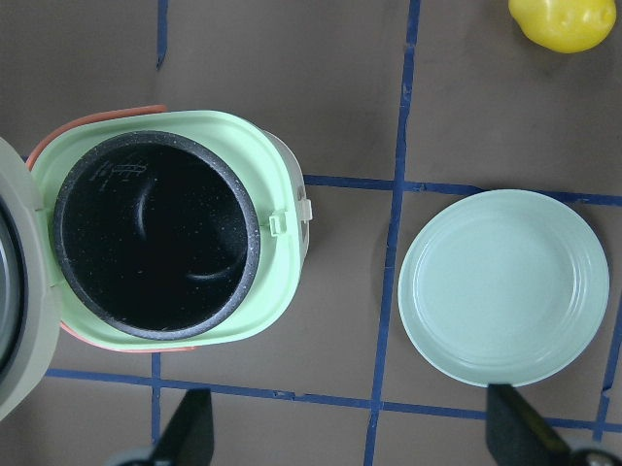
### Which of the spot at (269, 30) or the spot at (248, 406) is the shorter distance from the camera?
Comparing how far the spot at (269, 30) and the spot at (248, 406) are from the camera, the nearer is the spot at (269, 30).

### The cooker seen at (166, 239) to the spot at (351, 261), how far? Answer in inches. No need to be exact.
The segment joining the cooker seen at (166, 239) and the spot at (351, 261) has a length of 7 in.

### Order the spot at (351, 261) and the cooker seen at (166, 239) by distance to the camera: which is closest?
Of the spot at (351, 261) and the cooker seen at (166, 239), the one in front from the camera's view is the cooker seen at (166, 239).

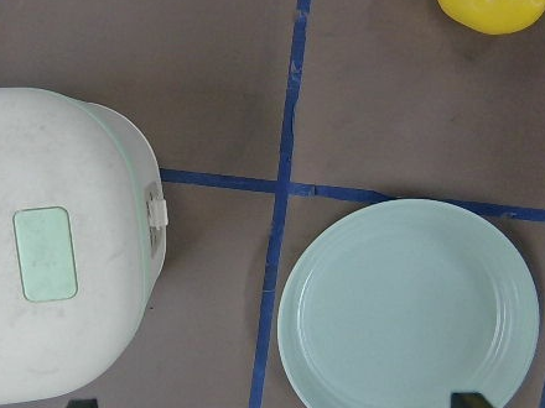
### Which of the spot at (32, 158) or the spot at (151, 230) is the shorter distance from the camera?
Comparing how far the spot at (32, 158) and the spot at (151, 230) are from the camera, the nearer is the spot at (32, 158).

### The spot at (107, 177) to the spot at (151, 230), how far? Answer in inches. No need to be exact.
The segment joining the spot at (107, 177) and the spot at (151, 230) has a length of 3 in.

